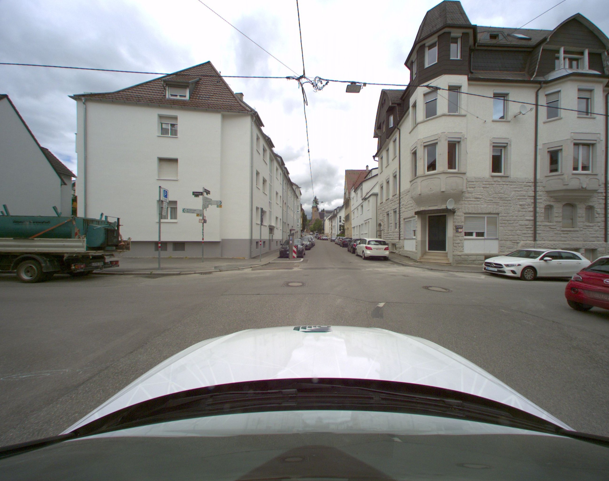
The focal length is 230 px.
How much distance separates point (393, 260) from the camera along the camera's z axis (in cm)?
1533

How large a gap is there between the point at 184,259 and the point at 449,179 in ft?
54.9

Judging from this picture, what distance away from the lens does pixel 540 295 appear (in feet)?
22.8

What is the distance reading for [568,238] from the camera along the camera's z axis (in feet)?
45.5

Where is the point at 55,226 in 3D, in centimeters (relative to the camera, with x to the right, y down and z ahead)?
(-832, -46, 783)

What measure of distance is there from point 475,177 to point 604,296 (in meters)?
10.7

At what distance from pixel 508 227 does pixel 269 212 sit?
17.8 m

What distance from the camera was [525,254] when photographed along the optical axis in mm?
11264

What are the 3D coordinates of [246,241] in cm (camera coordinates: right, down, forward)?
(-394, 5, 1580)

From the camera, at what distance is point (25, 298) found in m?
5.73

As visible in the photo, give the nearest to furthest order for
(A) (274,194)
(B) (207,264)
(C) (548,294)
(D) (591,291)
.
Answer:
(D) (591,291), (C) (548,294), (B) (207,264), (A) (274,194)

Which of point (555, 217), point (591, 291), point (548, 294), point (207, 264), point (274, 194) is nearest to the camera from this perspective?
point (591, 291)

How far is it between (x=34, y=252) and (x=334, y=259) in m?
13.6

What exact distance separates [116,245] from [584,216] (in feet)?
82.5

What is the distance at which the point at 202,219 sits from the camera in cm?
1537

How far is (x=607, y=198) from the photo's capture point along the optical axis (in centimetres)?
1388

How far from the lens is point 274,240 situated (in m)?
24.3

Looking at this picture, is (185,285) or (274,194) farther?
(274,194)

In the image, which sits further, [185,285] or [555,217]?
[555,217]

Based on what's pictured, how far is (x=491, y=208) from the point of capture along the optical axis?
13.6 m

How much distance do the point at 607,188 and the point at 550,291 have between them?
13.2 meters

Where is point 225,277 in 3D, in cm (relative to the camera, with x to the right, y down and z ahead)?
(-299, 139, 877)

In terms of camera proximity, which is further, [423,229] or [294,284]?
[423,229]
